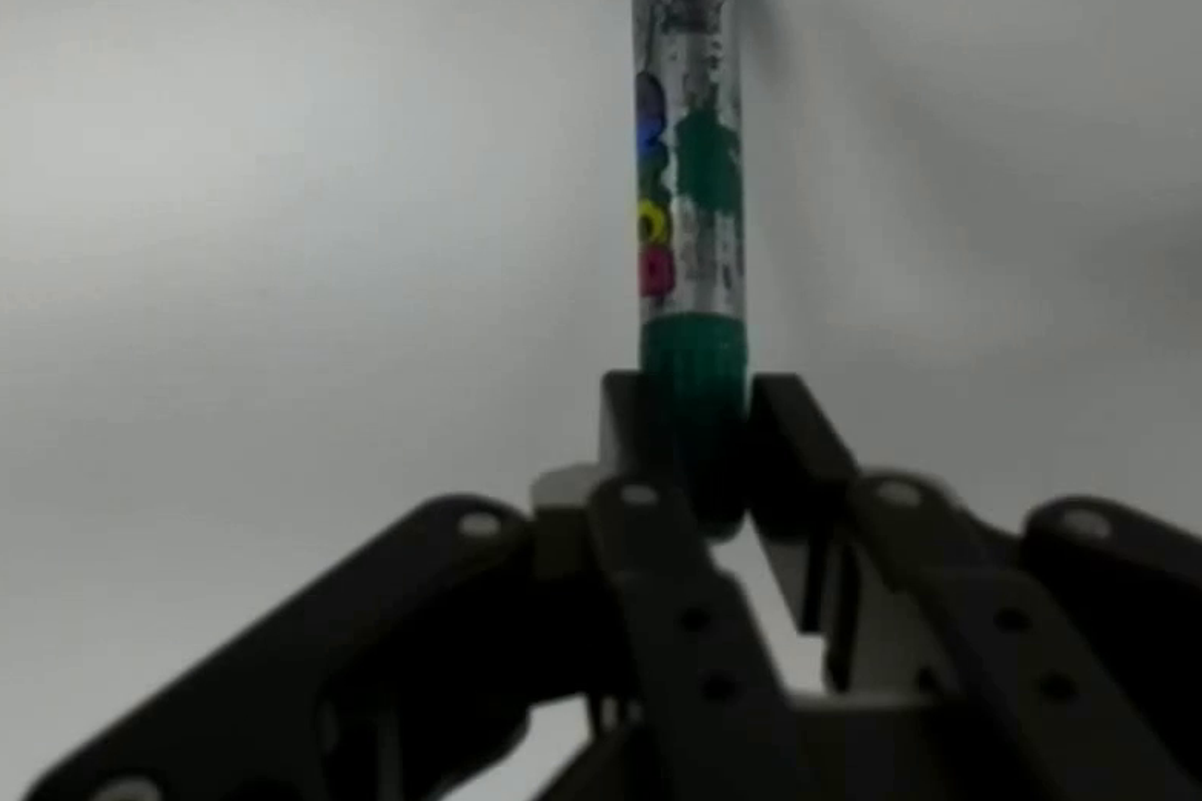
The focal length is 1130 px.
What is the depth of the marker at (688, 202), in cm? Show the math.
True size ≈ 1.7 cm
Edges: (638, 203), (740, 201)
Apparent size = √((740 - 638)² + (203 - 201)²) = 102 px
Distance = focal length × true size / apparent size = 1130 × 1.7 / 102 = 18.8 cm
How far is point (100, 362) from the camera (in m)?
0.320
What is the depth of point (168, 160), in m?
0.288
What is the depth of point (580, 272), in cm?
25.2
